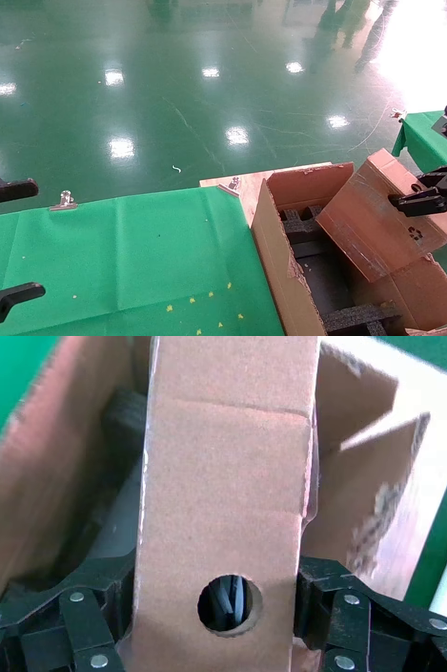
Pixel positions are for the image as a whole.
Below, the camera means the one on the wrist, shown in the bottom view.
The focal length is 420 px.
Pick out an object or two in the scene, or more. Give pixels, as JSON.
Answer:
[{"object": "cardboard box", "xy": [223, 489]}]

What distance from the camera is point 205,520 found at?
12.5 cm

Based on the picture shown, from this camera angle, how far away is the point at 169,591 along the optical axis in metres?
0.124

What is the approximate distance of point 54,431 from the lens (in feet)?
1.266

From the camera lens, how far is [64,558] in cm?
54.2

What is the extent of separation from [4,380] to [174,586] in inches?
20.13

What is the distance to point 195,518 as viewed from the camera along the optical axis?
4.91 inches

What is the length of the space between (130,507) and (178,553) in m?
0.434

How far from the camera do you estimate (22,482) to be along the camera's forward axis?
36.6 cm

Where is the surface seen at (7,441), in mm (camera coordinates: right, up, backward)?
(-169, 49, -313)

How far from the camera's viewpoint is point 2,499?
0.345 m

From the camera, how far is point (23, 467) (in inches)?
14.04

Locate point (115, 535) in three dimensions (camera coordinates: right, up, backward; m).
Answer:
(-0.143, -0.042, -0.539)
